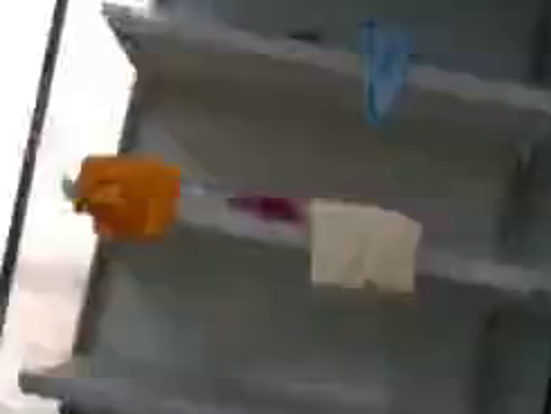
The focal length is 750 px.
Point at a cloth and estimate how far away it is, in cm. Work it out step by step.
Pixel: (363, 235)
Edges: (310, 241), (418, 251)
Span in the image = sqrt((418 - 310)**2 + (251 - 241)**2) = 108 px
True span ~ 19.4 cm
Depth = focal length * true span / span in the image = 750 * 19.4 / 108 = 134.7 cm
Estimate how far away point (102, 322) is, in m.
1.722
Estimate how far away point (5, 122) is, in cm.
197.5
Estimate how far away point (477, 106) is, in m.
1.438
